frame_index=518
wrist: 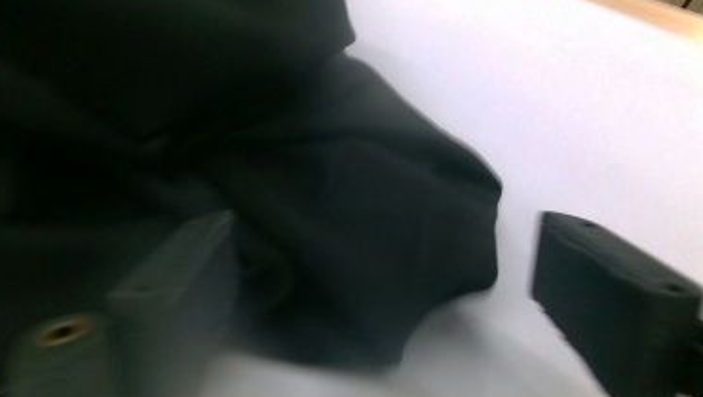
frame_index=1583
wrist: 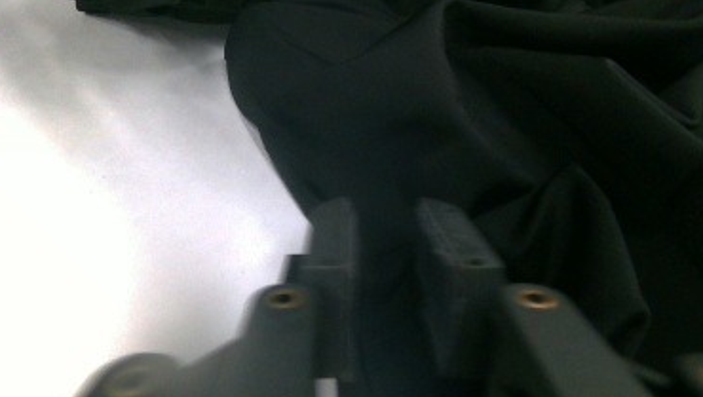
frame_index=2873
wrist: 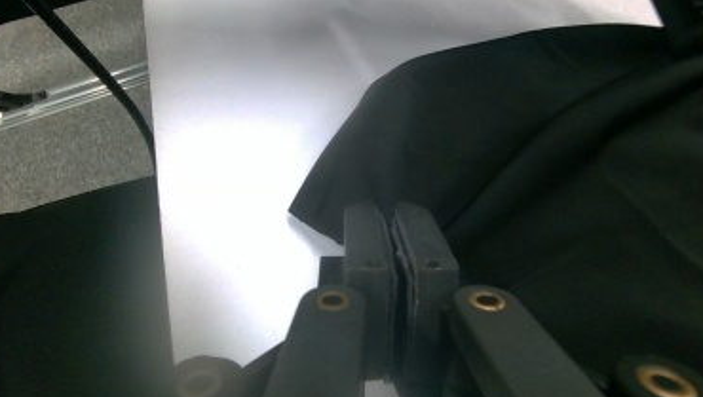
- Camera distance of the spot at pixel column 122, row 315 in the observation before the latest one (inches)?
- Maybe 4.3 in.
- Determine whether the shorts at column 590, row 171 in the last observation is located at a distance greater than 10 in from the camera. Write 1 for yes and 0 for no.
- 0
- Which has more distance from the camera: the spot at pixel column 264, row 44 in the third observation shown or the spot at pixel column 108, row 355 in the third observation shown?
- The spot at pixel column 108, row 355 in the third observation shown is deeper.
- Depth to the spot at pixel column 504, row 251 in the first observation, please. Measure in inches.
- About 5.1 in from the camera.
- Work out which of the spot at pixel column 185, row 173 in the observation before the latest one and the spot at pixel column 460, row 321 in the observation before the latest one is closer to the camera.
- Looks like the spot at pixel column 460, row 321 in the observation before the latest one.
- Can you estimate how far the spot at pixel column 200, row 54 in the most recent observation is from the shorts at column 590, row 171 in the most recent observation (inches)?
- Just about 6.4 in.
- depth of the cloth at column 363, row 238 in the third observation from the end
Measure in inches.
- The cloth at column 363, row 238 in the third observation from the end sits about 4.7 in away.
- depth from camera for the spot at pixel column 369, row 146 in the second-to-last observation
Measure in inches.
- It's about 5.1 in away.
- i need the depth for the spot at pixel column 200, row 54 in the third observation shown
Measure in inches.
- The spot at pixel column 200, row 54 in the third observation shown sits about 7.3 in away.
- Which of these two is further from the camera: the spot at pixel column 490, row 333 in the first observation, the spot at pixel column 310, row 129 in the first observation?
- I think the spot at pixel column 310, row 129 in the first observation.
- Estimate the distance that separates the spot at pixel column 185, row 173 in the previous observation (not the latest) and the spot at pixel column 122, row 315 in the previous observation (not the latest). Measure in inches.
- Roughly 1.9 in in a straight line.
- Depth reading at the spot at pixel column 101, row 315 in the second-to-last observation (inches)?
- The camera is 4.3 in from the spot at pixel column 101, row 315 in the second-to-last observation.
